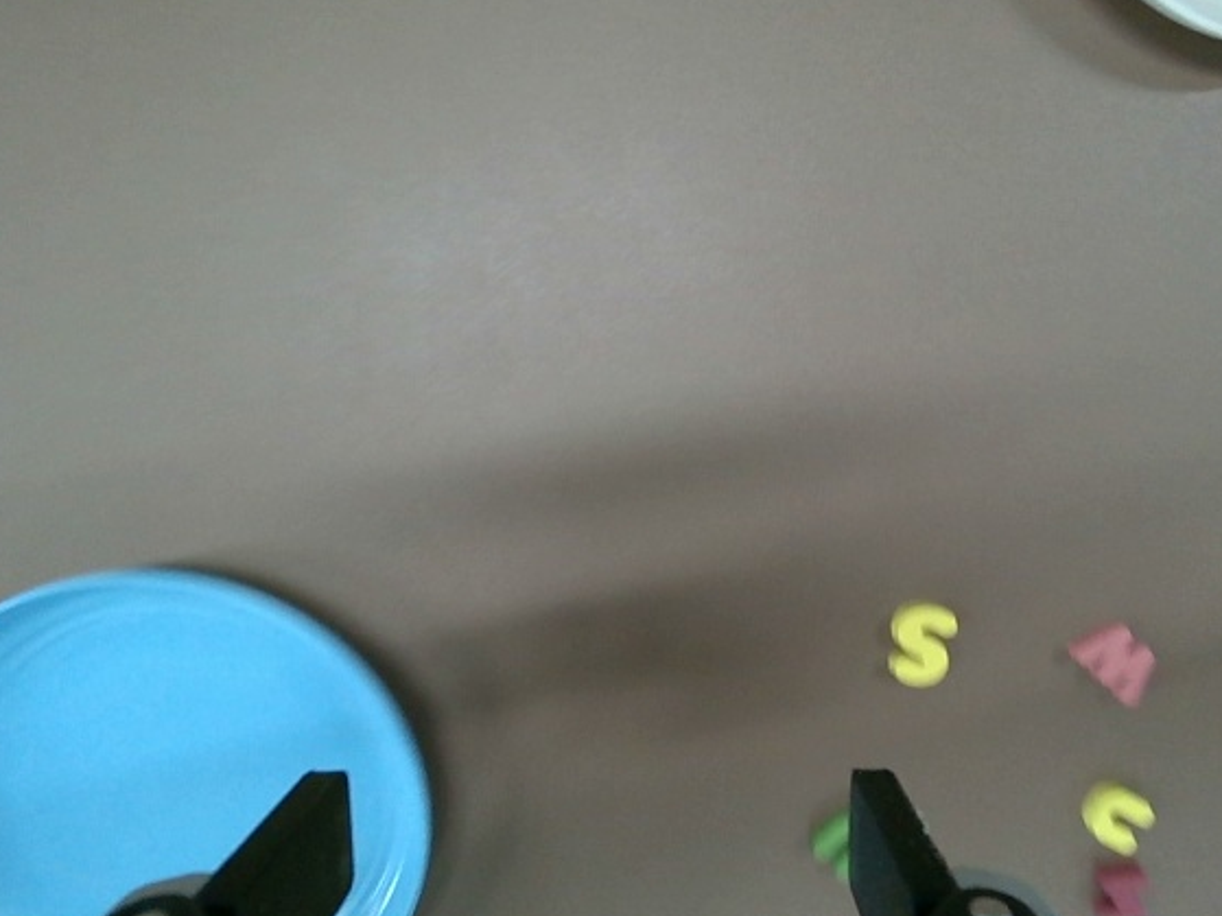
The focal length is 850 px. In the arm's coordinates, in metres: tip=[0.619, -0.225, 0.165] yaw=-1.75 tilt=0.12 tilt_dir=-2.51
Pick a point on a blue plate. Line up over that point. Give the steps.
Blue plate: pixel (136, 711)
Where the gripper would land: (593, 555)
Error right in the picture ≈ -0.175 m
Error up in the picture ≈ -0.051 m
Picture right, in the arm's axes = (cos(yaw), sin(yaw)) = (cos(-1.75), sin(-1.75)) = (-0.178, -0.984)
Picture up, in the arm's axes = (-sin(yaw), cos(yaw)) = (0.984, -0.178)
Move = error right × picture right + error up × picture up = -0.175 × (-0.178, -0.984) + (-0.051) × (0.984, -0.178) = (-0.019, 0.181) m
Target = tip + move = (0.619, -0.225) + (-0.019, 0.181) = (0.600, -0.044) m
Distance to move = √((-0.019)² + 0.181²) = 0.182 m
Lined up already (within 0.02 m)? 0.182 ≥ 0.02, so no
